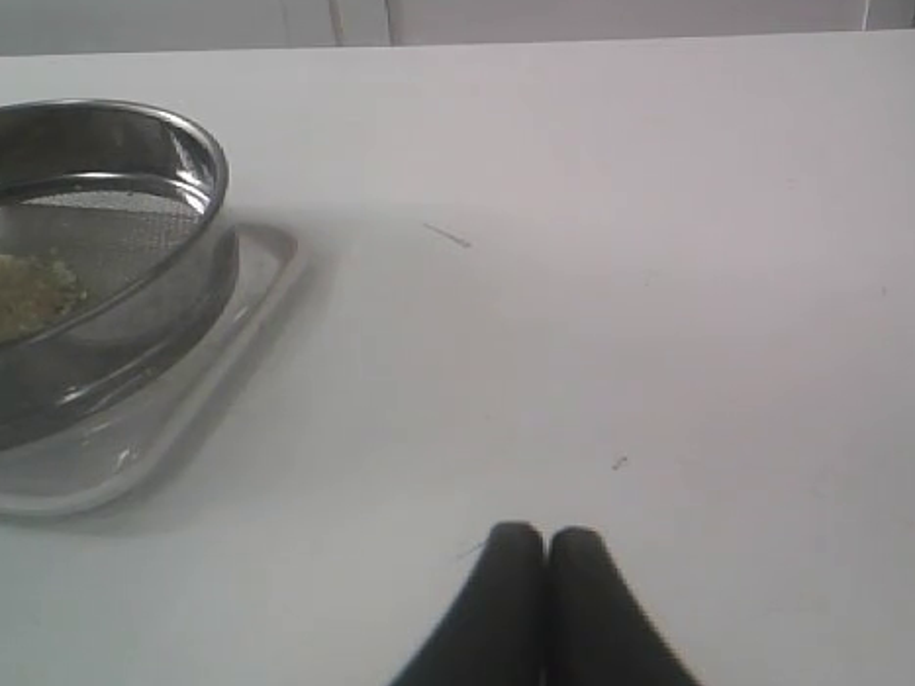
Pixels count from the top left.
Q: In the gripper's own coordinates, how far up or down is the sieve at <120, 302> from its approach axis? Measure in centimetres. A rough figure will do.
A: 4 down
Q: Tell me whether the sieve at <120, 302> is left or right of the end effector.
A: left
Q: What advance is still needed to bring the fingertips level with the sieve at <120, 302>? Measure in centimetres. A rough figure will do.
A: 24
